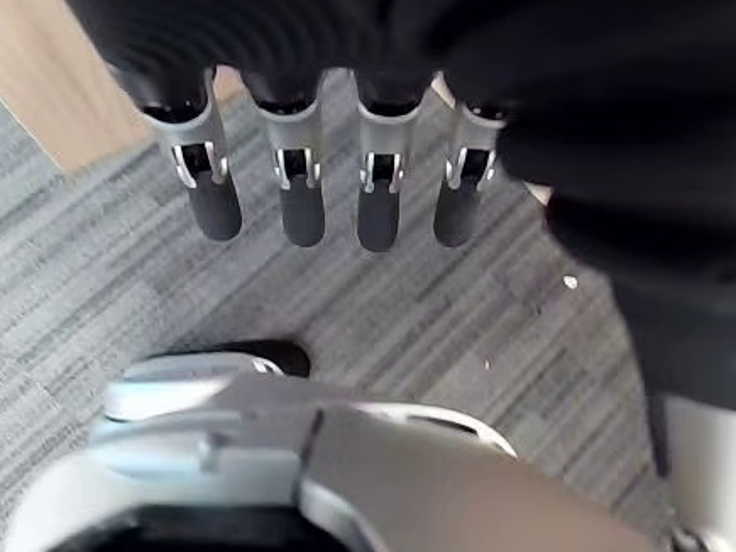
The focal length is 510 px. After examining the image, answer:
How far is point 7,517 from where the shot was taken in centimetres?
50.8

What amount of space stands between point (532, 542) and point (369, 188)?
0.119 metres

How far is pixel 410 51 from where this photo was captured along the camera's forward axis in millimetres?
59

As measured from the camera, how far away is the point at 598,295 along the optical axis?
0.690 m

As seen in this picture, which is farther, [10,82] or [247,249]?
[247,249]

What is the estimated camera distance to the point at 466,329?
646 millimetres

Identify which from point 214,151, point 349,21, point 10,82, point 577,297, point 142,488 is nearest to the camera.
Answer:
point 349,21

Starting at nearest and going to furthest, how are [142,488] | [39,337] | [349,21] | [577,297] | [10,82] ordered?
[349,21]
[142,488]
[10,82]
[39,337]
[577,297]

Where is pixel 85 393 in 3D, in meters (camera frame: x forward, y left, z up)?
(0.550, 0.308, -0.129)

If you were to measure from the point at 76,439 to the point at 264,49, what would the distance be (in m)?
0.592

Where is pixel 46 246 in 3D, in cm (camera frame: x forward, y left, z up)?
(57.8, 35.8, 3.2)

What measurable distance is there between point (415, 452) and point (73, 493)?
0.200 feet

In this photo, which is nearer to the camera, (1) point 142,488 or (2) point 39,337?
(1) point 142,488

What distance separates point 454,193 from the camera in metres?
0.168

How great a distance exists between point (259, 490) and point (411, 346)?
21.95 inches

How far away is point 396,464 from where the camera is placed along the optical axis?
7.5cm

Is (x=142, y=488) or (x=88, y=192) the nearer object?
(x=142, y=488)

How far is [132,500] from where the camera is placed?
0.080m

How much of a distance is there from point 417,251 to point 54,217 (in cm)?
42.2

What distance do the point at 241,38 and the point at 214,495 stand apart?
2.59 inches

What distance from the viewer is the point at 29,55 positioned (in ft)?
1.313

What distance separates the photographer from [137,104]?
110 millimetres

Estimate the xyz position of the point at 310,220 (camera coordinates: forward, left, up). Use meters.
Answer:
(0.179, 0.020, 0.018)
